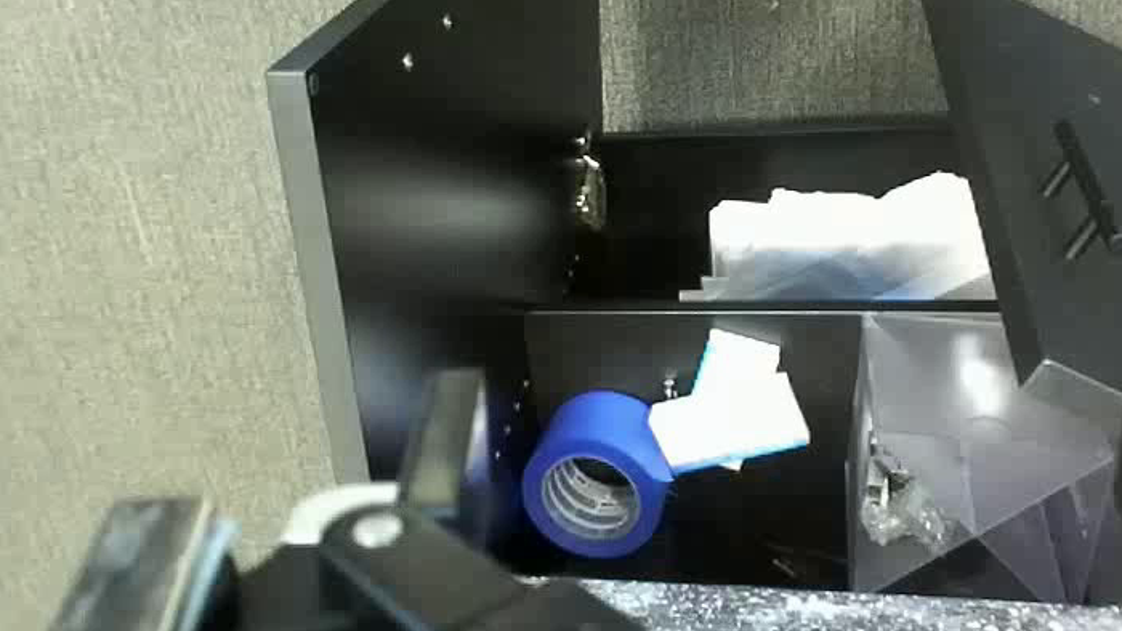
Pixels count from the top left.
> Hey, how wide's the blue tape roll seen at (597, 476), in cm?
Around 11.1 centimetres
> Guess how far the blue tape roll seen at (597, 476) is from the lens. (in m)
Around 0.974 metres
